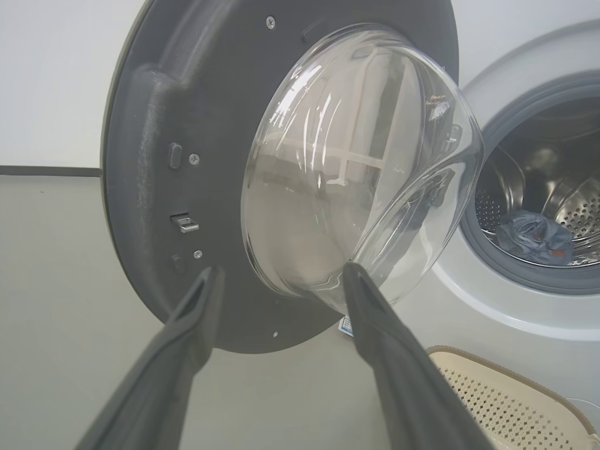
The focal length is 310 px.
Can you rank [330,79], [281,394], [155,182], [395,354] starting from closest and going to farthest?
[395,354], [155,182], [330,79], [281,394]

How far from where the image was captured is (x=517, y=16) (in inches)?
16.27

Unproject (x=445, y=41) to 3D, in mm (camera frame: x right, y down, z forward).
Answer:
(167, -210, 356)

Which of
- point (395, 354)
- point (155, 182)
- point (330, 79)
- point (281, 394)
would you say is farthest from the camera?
point (281, 394)

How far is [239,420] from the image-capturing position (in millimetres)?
524

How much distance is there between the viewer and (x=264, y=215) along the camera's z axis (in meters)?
0.26

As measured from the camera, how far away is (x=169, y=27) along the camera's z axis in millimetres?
184

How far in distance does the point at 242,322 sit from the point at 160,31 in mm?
250

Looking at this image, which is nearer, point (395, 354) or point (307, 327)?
point (395, 354)

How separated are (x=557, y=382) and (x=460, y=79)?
0.56m

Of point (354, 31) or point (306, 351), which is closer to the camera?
point (354, 31)

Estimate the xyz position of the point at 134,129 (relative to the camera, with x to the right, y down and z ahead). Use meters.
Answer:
(-0.098, -0.056, 0.179)

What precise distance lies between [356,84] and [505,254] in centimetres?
47.4

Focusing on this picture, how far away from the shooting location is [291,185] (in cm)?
25.0

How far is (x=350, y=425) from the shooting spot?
0.55 m

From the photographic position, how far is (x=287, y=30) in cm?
21.6

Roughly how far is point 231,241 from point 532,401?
0.63 meters

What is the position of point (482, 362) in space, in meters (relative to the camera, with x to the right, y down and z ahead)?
(0.347, 0.262, 0.565)

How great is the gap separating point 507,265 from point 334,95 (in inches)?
18.77

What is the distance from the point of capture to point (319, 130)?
0.24 metres

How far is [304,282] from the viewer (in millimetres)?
285

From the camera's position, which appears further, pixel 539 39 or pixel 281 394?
pixel 281 394

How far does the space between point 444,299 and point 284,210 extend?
464mm
